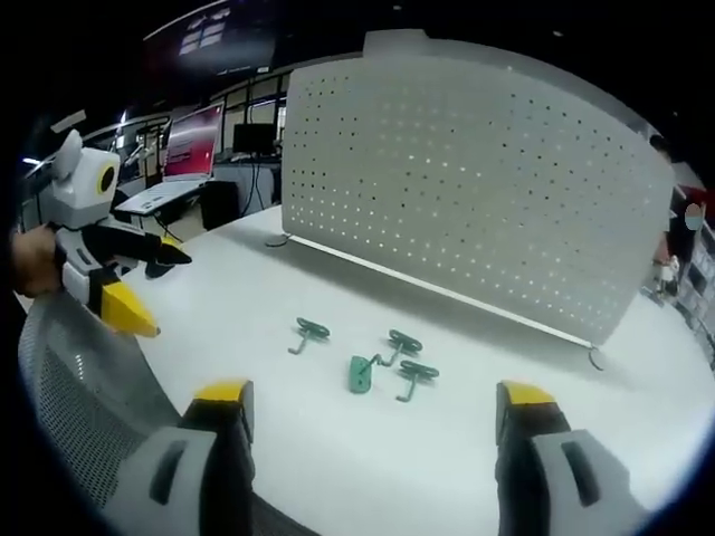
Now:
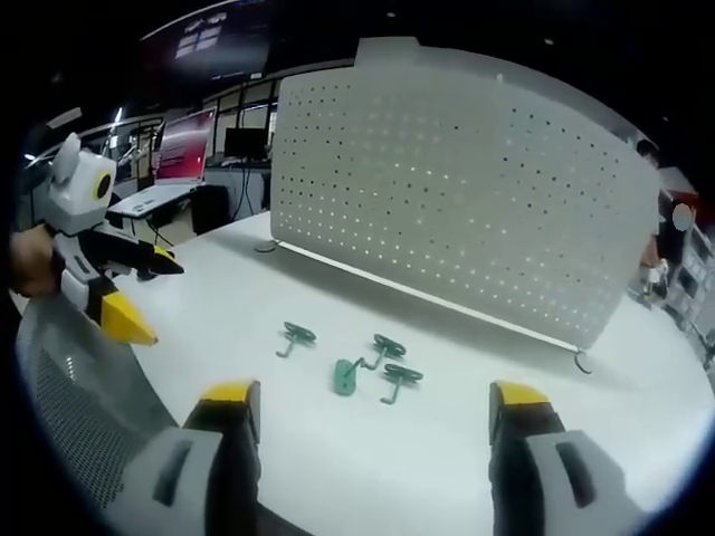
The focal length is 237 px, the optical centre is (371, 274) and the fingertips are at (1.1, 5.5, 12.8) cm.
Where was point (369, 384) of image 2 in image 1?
[384, 381]
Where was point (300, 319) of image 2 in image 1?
[313, 314]
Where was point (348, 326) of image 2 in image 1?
[362, 321]
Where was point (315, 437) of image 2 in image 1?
[329, 436]
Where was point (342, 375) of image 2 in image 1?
[357, 373]
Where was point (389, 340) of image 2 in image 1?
[405, 335]
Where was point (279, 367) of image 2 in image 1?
[292, 364]
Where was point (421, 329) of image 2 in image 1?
[435, 324]
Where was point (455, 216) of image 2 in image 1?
[471, 208]
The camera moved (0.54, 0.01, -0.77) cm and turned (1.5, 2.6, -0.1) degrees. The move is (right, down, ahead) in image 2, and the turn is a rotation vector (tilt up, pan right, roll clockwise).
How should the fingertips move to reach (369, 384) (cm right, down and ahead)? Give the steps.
In image 1: (384, 381)
Lens distortion: small
Without the rotation = (384, 381) rotated by (-1.5, -2.6, 0.1) degrees = (373, 388)
Shift in x = 373 − 369 = 4 px, too small to triangulate
Estimated depth ≈ 23.9 cm
Right of the camera ≈ -0.3 cm
Down from the camera ≈ 12.1 cm
From the fingertips = (right, down, depth) − fingertips = (-0.3, 12.1, 23.9) − (1.1, 5.5, 12.8) = (-1.4, 6.6, 11.1) cm
Would closing now pinch that exact spot? no
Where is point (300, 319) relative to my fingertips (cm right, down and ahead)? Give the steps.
In image 1: (313, 314)
Lens distortion: small
Without the rotation = (313, 314) rotated by (-1.5, -2.6, 0.1) degrees = (301, 321)
Shift in y = 321 − 319 = 2 px, too small to triangulate
Estimated depth ≈ 31.5 cm
Right of the camera ≈ -9.9 cm
Down from the camera ≈ 6.3 cm
From the fingertips = (right, down, depth) − fingertips = (-9.9, 6.3, 31.5) − (1.1, 5.5, 12.8) = (-11.0, 0.8, 18.7) cm
Would closing now pinch that exact spot? no
